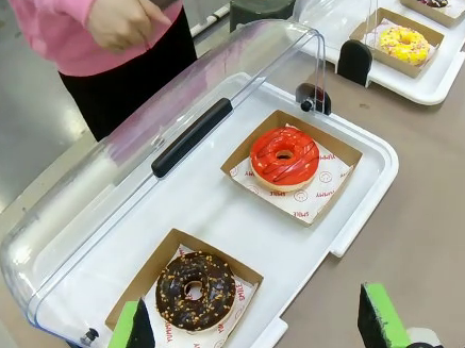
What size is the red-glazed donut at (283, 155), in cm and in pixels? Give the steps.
True span ≈ 8.9 cm
Edges: (250, 159), (318, 159)
Span in the image = 318 - 250 = 68 px
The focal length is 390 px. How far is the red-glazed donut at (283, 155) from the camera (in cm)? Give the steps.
Distance from the camera = focal length * true span / span in the image = 390 * 8.9 / 68 = 51.0 cm
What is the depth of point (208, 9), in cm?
237.2
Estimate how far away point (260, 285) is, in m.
0.434
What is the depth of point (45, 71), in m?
2.208
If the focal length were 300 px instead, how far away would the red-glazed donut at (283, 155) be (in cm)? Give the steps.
Distance from the camera = focal length * true span / span in the image = 300 * 8.9 / 68 = 39.3 cm
